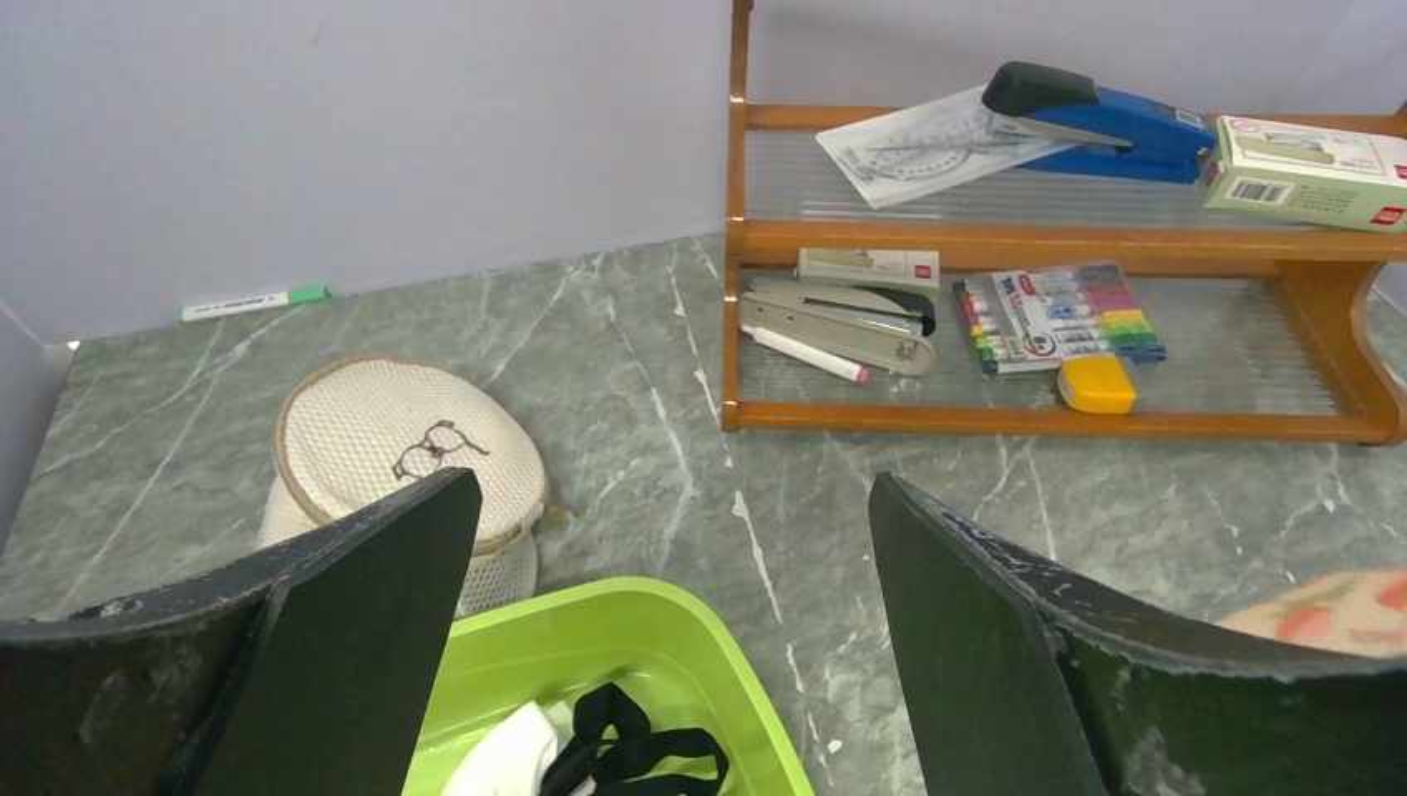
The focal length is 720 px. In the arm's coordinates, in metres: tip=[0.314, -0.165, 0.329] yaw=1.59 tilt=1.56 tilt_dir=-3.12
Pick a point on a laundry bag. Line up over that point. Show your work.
Laundry bag: pixel (384, 418)
Where the gripper would land: (696, 789)
Gap right in the picture ≈ -0.187 m
Gap up in the picture ≈ 0.176 m
Picture right, in the arm's axes = (cos(yaw), sin(yaw)) = (cos(1.59), sin(1.59)) = (-0.019, 1.000)
Picture up, in the arm's axes = (-sin(yaw), cos(yaw)) = (-1.000, -0.019)
Move = gap right × picture right + gap up × picture up = -0.187 × (-0.019, 1.000) + 0.176 × (-1.000, -0.019) = (-0.172, -0.190) m
New position = tip + move = (0.314, -0.165) + (-0.172, -0.190) = (0.142, -0.355) m
Length of the move = √((-0.172)² + (-0.190)²) = 0.256 m
Already lined up (within 0.02 m)? 0.256 ≥ 0.02, so no
